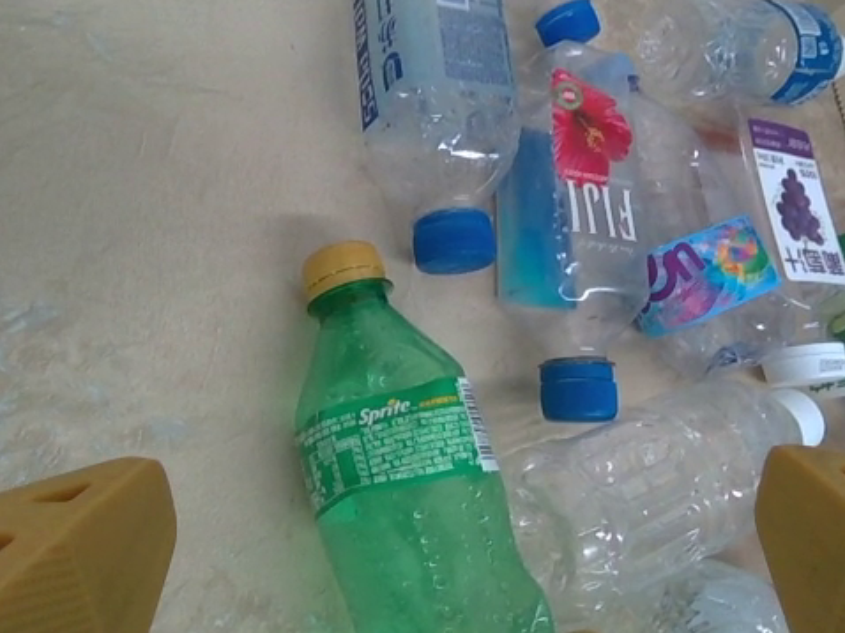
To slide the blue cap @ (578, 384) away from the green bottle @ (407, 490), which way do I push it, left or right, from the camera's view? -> right
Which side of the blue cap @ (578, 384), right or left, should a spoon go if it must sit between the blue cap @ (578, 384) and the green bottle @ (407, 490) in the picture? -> left
